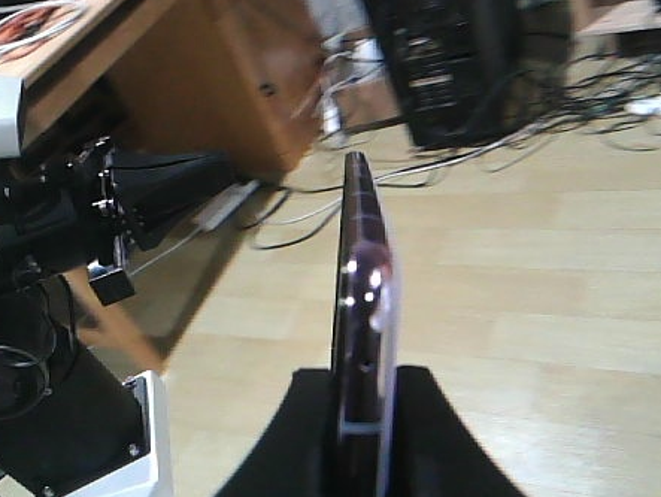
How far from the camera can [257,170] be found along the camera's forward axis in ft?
7.585

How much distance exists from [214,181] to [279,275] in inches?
57.15

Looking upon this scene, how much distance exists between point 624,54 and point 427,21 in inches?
24.91

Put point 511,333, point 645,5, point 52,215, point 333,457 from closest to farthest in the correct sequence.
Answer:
1. point 333,457
2. point 52,215
3. point 511,333
4. point 645,5

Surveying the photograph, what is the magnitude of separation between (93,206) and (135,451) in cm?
20.1

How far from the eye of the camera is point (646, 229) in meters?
1.558

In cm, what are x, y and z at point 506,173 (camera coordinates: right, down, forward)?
(44.8, -19.1, 186.1)

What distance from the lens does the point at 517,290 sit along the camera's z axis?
5.173 ft

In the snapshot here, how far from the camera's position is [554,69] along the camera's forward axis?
82.86 inches

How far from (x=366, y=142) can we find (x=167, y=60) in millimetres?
615

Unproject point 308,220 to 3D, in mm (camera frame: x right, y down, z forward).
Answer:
(-62, -79, 2053)

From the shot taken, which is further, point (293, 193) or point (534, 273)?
point (293, 193)

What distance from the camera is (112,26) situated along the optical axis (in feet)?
5.559

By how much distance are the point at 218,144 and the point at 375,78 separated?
530mm

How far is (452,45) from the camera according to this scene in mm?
1797

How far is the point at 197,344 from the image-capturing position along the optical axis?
186.6 cm

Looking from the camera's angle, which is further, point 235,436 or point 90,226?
point 235,436

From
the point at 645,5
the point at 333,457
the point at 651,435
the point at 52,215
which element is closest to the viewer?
the point at 333,457

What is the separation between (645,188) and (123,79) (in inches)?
59.17

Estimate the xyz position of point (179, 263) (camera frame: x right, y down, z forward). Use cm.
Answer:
(-43.3, 4.3, 214.5)

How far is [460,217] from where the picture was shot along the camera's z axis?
1.816 meters

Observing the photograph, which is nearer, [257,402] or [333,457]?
[333,457]

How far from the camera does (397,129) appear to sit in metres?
2.192
